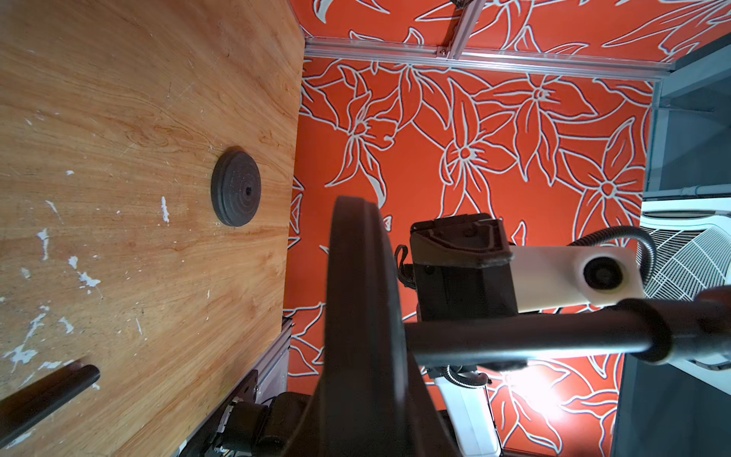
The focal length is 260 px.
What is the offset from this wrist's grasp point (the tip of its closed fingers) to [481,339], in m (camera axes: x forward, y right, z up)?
(0.034, 0.056, -0.005)

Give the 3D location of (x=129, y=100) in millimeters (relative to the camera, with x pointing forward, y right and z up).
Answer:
(235, -222, 104)

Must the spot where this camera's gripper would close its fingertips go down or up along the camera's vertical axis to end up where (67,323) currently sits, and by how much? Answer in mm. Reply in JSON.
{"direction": "down", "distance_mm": 26}

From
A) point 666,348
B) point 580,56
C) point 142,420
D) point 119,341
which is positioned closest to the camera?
point 666,348

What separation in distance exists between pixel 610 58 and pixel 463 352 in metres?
0.907

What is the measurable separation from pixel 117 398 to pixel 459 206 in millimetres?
712

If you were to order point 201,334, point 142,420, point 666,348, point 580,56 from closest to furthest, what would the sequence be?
1. point 666,348
2. point 142,420
3. point 201,334
4. point 580,56

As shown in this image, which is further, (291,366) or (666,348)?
(291,366)

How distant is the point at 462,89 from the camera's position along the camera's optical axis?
0.713 m

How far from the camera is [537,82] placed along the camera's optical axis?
0.700 meters

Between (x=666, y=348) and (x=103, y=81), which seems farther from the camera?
(x=103, y=81)

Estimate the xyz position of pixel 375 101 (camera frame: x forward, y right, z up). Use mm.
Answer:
(729, 15, 319)

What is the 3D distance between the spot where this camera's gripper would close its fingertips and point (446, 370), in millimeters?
112

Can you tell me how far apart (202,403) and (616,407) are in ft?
3.293

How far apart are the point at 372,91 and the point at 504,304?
0.681 m

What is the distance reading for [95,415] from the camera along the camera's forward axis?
0.760 feet

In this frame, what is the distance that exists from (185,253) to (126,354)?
109 mm

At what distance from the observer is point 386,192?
28.79 inches

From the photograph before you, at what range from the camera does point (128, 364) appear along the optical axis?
10.18 inches

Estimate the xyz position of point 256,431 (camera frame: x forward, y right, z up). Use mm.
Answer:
(68, -30, -53)

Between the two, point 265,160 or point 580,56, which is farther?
point 580,56

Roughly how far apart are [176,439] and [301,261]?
0.451 m

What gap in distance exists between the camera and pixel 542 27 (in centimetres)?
58.3

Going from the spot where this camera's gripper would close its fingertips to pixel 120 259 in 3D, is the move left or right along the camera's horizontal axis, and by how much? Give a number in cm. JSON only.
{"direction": "left", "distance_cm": 23.5}

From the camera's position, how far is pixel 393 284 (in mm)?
75

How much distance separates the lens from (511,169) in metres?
0.708

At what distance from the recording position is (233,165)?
375 millimetres
